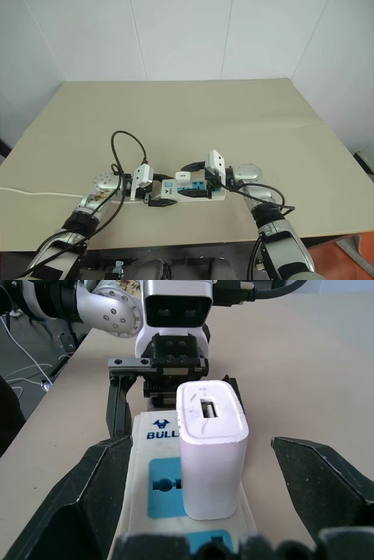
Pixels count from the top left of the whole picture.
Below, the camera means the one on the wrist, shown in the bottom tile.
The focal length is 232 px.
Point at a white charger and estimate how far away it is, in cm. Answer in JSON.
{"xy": [210, 449], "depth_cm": 8.1}
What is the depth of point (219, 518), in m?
0.096
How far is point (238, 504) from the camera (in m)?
0.112
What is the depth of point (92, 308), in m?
0.235
